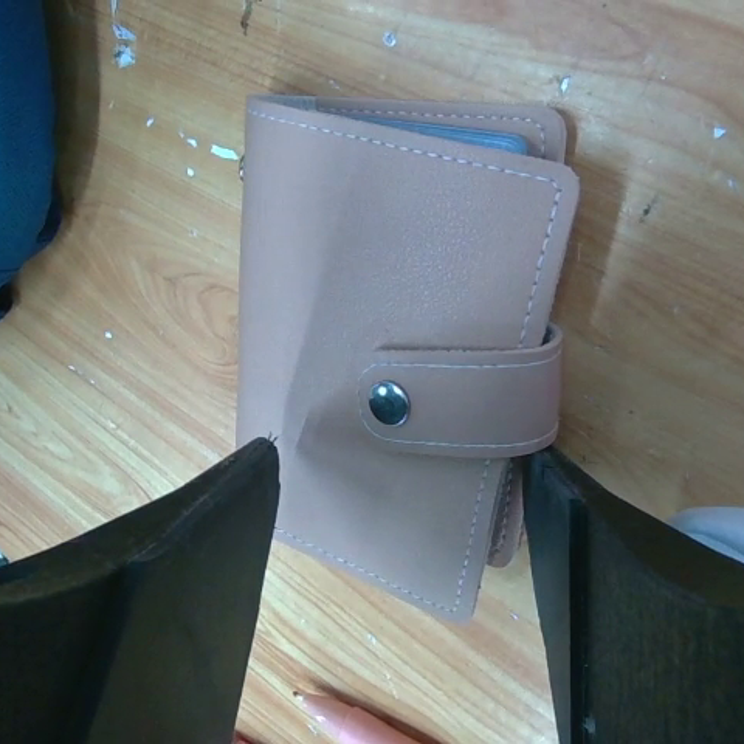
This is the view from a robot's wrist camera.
(1) For this image, determine the depth of the wallet at (396,310). No need to be exact.
Solution: 131 millimeters
